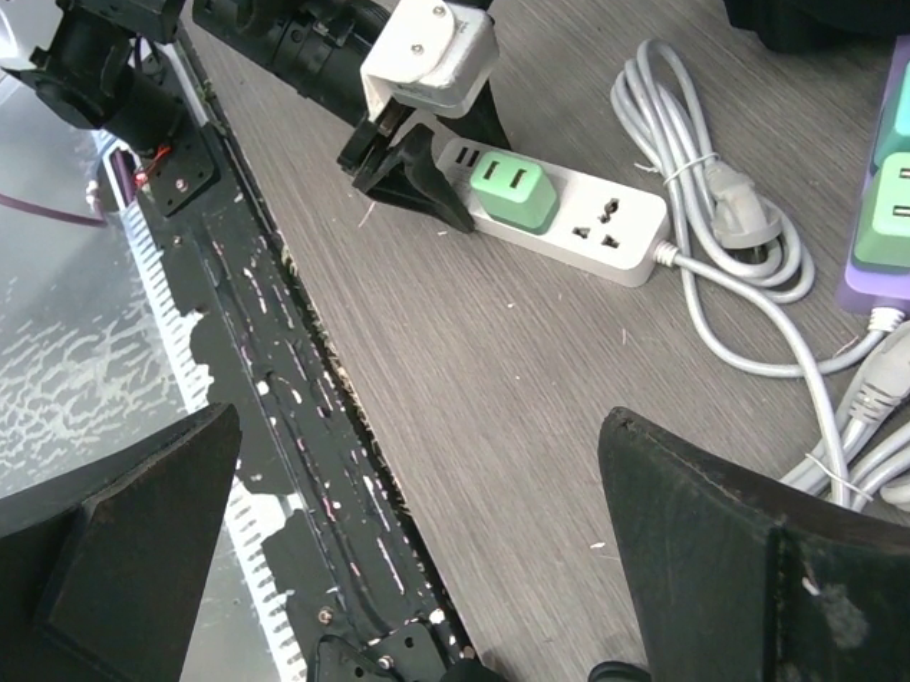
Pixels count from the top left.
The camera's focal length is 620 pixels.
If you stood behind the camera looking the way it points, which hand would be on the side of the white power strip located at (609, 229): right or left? right
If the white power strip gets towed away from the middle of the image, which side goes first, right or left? right
